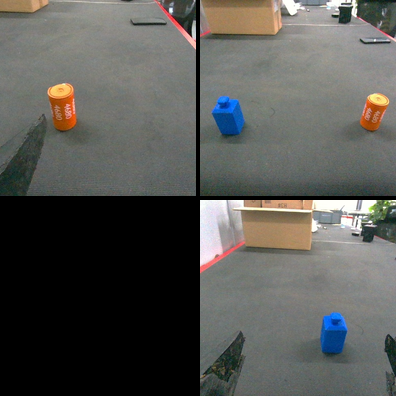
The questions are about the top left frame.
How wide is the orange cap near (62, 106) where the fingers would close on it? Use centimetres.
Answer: The orange cap near (62, 106): about 4.2 cm.
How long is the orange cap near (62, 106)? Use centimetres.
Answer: I'd guess 8.8 cm.
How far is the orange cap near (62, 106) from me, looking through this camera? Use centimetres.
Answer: I'd say 35.0 cm.
